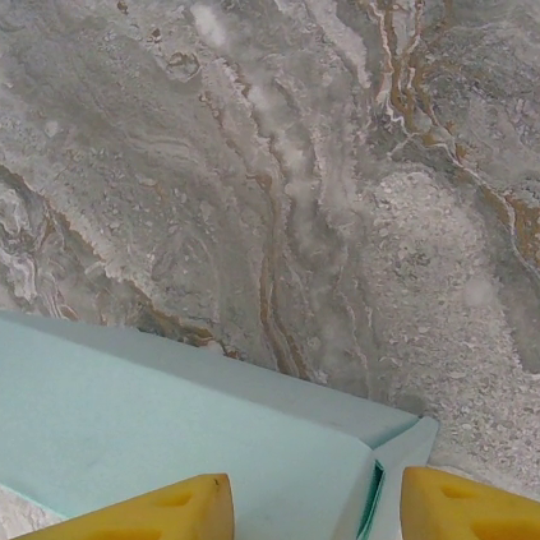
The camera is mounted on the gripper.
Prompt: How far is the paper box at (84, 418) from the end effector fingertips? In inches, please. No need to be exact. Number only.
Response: 3

